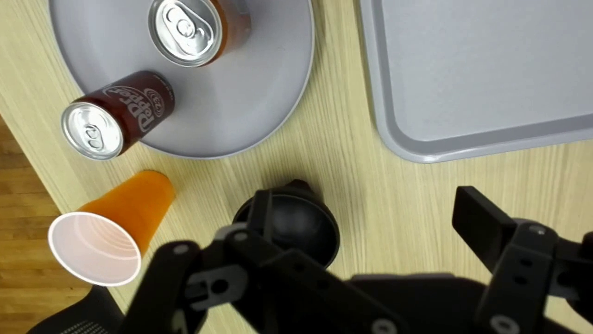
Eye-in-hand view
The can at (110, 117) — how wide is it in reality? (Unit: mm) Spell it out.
Fifty-six millimetres.

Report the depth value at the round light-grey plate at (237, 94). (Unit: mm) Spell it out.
Three hundred sixty-six millimetres.

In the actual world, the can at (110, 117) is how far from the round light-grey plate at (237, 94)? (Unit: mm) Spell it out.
One hundred thirty-one millimetres.

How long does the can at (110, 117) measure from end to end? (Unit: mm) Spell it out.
One hundred ten millimetres.

